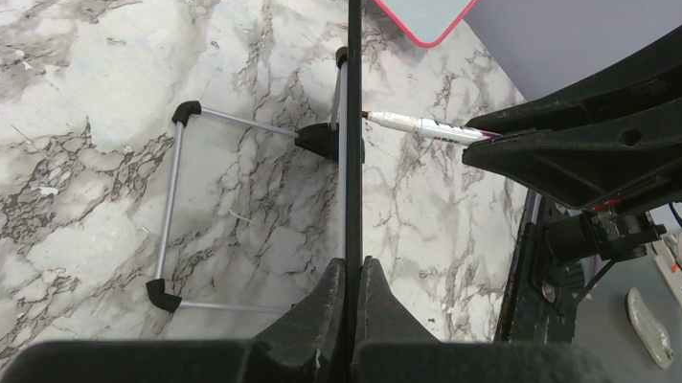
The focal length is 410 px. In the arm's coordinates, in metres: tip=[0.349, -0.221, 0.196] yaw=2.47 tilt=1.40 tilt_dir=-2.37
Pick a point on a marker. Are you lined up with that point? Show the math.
Marker: pixel (433, 129)
Spot straight below the gripper: (204, 343)
Offset right in the image: about 0.049 m
Offset up in the image: about 0.090 m
Image right, in the arm's axes = (cos(yaw), sin(yaw)) = (cos(2.47), sin(2.47)) = (-0.783, 0.622)
Image up, in the arm's axes = (-sin(yaw), cos(yaw)) = (-0.622, -0.783)
Move = offset right * image right + offset up * image up = 0.049 * (-0.783, 0.622) + 0.090 * (-0.622, -0.783) = (-0.094, -0.040) m
Goal = tip + move = (0.349, -0.221) + (-0.094, -0.040) = (0.255, -0.261) m
Length of the move = sqrt((-0.094)^2 + (-0.040)^2) = 0.102 m
Lined up (within 0.02 m)? 0.102 >= 0.02, so no
